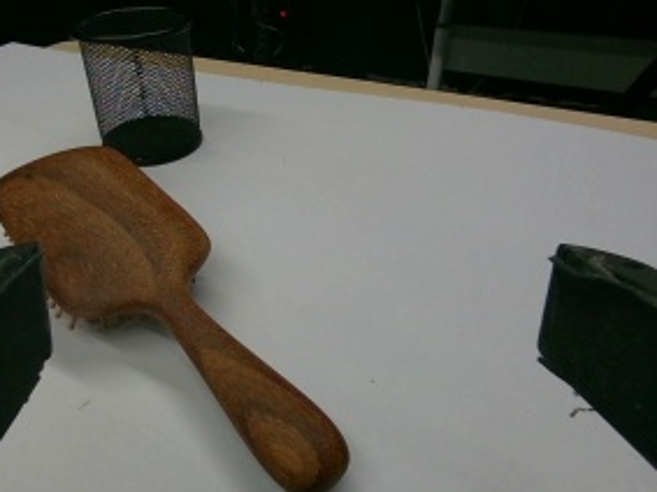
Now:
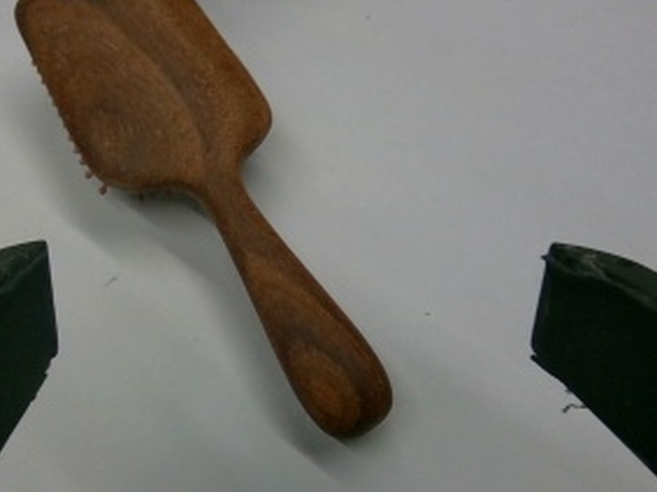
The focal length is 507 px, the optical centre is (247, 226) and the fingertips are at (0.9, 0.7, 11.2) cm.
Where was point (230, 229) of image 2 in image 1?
[184, 332]
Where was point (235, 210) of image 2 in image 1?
[186, 316]
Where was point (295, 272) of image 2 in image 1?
[245, 357]
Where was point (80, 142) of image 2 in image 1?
[49, 286]
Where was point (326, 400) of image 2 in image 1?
[286, 460]
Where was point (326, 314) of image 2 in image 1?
[275, 386]
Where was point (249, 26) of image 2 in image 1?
[187, 183]
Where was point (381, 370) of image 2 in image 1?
[332, 425]
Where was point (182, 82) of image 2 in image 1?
[130, 224]
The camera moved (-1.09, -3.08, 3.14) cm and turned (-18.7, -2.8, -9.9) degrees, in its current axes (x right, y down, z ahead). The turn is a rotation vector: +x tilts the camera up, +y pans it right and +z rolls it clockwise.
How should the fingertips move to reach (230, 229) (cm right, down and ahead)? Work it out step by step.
In image 1: (184, 332)
Lens distortion: small
Corrected for the turn = (184, 332) rotated by (18.7, 2.8, 9.9) degrees = (207, 155)
Disparity in y = 155 - 229 = -74 px
Pixels from centre = 155 - 226 = -71 px
Depth = (focal length * move down - pixels from centre * move ahead) / disparity = (507 * (-3.08) - (-71) * 3.14) / (-74) = (-1561.56 - (-222.94)) / (-74) = -1338.62 / (-74) = 18.1 cm
Right of the camera = (x - centre x) * depth / focal length = (230 - 247) * 18.1 / 507 = -0.6 cm
Down from the camera = (y - centre y) * depth / focal length = (229 - 226) * 18.1 / 507 = 0.1 cm
From the fingertips = (right, down, depth) - fingertips = (-0.6, 0.1, 18.1) - (0.9, 0.7, 11.2) = (-1.5, -0.6, 6.9) cm
Would closing now pinch that exact spot? no
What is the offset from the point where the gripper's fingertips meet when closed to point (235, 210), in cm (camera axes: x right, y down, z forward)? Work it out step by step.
In image 1: (186, 316)
Lens distortion: small
Corrected for the turn = (186, 316) rotated by (18.7, 2.8, 9.9) degrees = (211, 140)
Disparity in y = 140 - 210 = -70 px
Pixels from centre = 140 - 226 = -86 px
Depth = (focal length * move down - pixels from centre * move ahead) / disparity = (507 * (-3.08) - (-86) * 3.14) / (-70) = (-1561.56 - (-270.04)) / (-70) = -1291.52 / (-70) = 18.5 cm
Right of the camera = (x - centre x) * depth / focal length = (235 - 247) * 18.5 / 507 = -0.4 cm
Down from the camera = (y - centre y) * depth / focal length = (210 - 226) * 18.5 / 507 = -0.6 cm
From the fingertips = (right, down, depth) - fingertips = (-0.4, -0.6, 18.5) - (0.9, 0.7, 11.2) = (-1.3, -1.3, 7.3) cm
Would closing now pinch that exact spot? no
